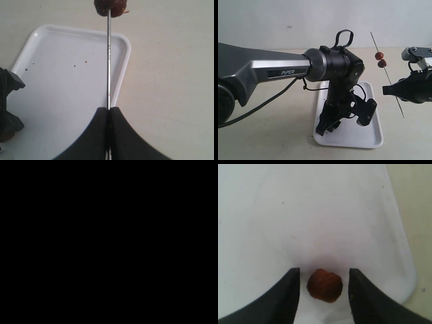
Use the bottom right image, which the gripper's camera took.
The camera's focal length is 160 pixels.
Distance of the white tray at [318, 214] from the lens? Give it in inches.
Approximately 4.2 in
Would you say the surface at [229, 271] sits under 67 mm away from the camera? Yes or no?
No
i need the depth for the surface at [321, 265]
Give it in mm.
Approximately 126 mm
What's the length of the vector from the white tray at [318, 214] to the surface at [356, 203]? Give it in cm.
Approximately 2.5 cm
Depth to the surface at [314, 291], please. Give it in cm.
Approximately 11.9 cm
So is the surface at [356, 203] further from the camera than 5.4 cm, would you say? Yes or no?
Yes
